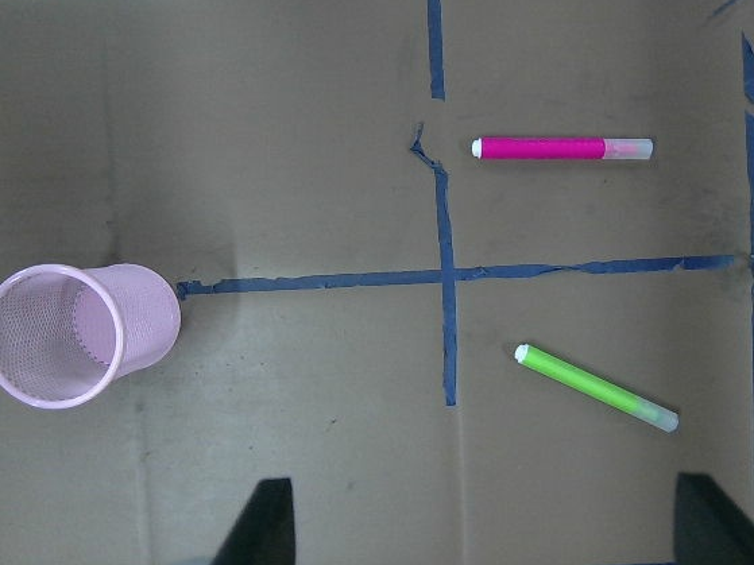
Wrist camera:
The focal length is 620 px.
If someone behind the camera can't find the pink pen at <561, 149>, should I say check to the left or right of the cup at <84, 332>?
right
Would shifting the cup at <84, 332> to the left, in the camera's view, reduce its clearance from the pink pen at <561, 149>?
no
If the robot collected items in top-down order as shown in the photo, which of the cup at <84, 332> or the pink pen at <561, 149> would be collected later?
the cup
